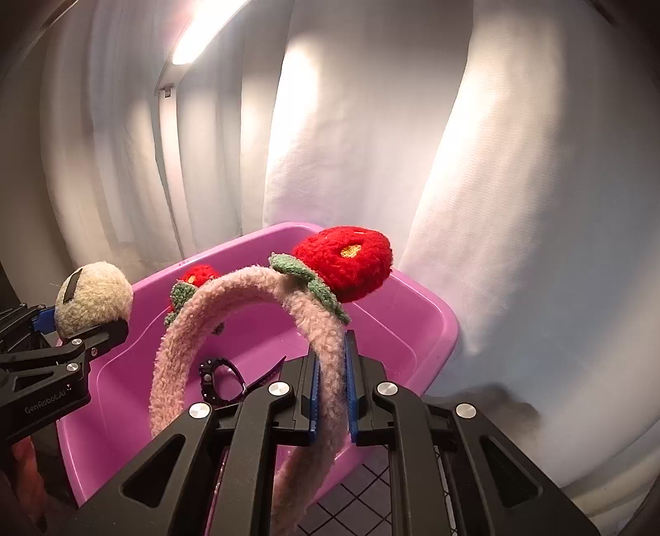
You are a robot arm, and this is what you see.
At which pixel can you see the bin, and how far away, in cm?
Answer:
x=429, y=326, 22.4 cm
